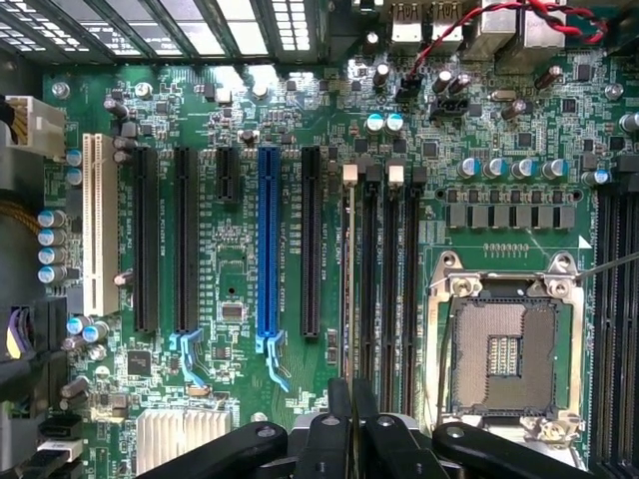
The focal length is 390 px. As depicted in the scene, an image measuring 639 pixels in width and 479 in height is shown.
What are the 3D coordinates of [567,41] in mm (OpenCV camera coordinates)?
(119, -97, 185)

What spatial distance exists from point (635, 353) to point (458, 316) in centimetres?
8.9

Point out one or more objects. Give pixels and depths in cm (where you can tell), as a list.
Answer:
- large green motherboard [251,100]: 19.4 cm
- white end clips [349,173]: 17.5 cm
- ram [348,280]
- CPU socket [504,353]: 19.3 cm

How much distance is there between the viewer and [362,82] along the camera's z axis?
19.2cm

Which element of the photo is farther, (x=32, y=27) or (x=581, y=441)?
(x=581, y=441)

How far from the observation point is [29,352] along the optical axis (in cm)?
15.4

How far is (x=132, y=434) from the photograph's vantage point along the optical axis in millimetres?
201

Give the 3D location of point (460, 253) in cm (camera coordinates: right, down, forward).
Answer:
(7.0, 0.5, 19.3)

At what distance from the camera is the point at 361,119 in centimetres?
19.3

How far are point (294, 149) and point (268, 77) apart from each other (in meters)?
0.038

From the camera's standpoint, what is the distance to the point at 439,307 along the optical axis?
0.193 meters

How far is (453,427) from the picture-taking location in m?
0.099

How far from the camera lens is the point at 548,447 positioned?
0.188 metres

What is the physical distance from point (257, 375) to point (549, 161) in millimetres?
179

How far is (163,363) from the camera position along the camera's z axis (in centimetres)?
19.9

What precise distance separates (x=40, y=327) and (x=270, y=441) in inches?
5.90

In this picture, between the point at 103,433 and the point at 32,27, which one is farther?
the point at 103,433
